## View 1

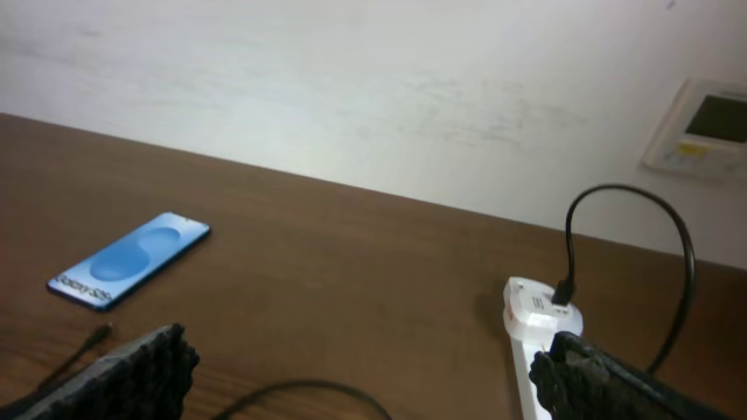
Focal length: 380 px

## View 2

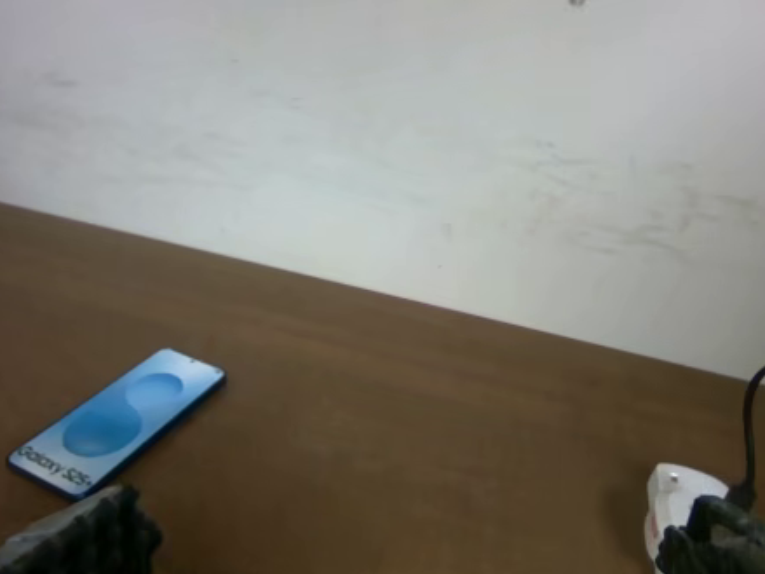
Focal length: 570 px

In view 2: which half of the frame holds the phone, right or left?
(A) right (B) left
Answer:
B
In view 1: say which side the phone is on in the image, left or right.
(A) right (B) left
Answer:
B
